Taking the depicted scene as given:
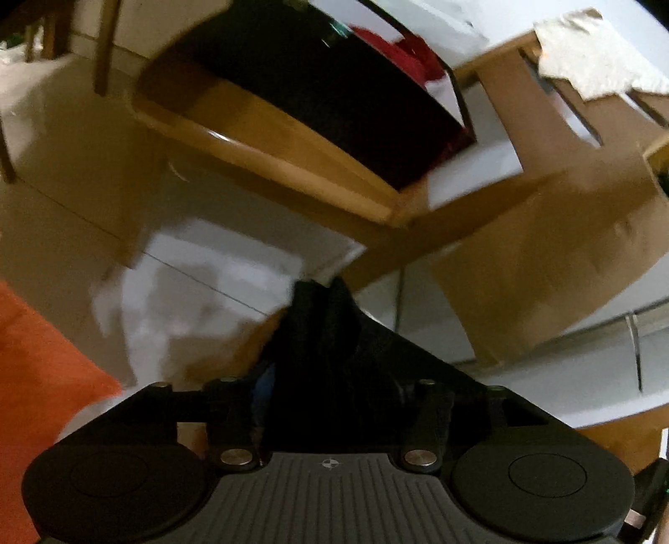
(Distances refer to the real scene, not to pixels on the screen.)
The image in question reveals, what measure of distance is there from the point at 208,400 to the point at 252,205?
0.763 m

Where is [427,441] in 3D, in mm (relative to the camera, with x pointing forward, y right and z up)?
(65, 23, -37)

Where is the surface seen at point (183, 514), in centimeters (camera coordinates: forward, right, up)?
(4.0, -2.7, -4.1)

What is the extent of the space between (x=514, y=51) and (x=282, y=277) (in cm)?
78.4

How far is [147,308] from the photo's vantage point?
1.867ft

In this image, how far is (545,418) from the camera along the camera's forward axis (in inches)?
2.53

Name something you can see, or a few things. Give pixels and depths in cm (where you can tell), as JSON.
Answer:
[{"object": "cardboard box", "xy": [564, 250]}, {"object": "wooden table", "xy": [292, 138], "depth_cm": 34.5}, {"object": "dark open case", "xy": [335, 96], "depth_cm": 31.8}, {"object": "black garment", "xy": [335, 334]}, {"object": "orange rug", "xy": [37, 368]}]

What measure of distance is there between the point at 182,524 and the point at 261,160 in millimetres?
340

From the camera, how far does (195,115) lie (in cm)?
28.4

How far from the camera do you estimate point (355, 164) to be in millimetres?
392

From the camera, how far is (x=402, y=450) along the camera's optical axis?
0.062m

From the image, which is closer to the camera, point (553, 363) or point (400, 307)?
point (553, 363)

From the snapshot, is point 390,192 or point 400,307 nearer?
point 390,192

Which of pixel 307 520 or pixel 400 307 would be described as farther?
pixel 400 307

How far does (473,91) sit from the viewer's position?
52.6 cm

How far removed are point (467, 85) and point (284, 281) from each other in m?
0.642

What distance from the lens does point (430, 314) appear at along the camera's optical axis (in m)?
0.877

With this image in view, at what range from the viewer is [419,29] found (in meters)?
0.412
